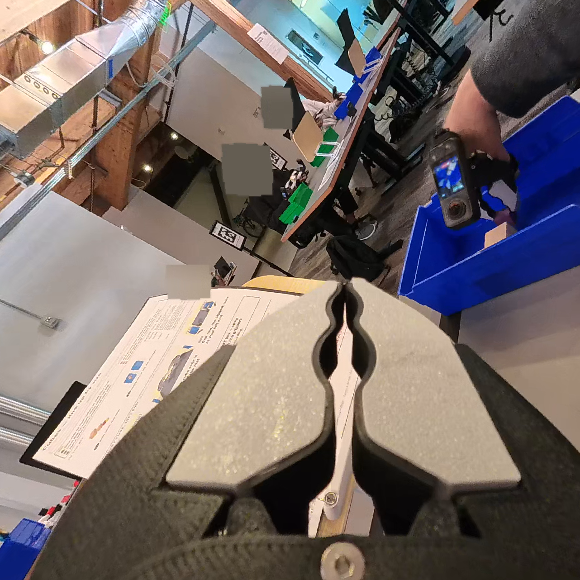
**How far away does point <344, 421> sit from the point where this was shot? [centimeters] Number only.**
37.3

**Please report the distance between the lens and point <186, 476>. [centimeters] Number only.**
6.5

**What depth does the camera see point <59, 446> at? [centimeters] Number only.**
53.3

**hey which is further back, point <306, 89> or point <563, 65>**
point <306, 89>

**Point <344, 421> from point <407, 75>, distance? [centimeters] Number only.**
495.7

